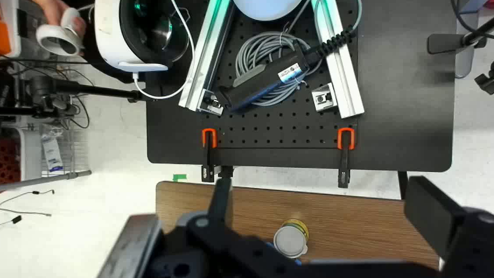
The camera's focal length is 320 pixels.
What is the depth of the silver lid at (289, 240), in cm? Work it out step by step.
Actual span ≈ 6.2 cm
Edge pixels: (282, 227), (297, 256)
Span in the image = √((297 - 282)² + (256 - 227)²) = 33 px
Depth = focal length × actual span / span in the image = 320 × 6.2 / 33 = 60.1 cm
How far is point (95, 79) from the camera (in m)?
1.654
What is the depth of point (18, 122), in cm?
143.3
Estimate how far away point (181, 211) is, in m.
0.778
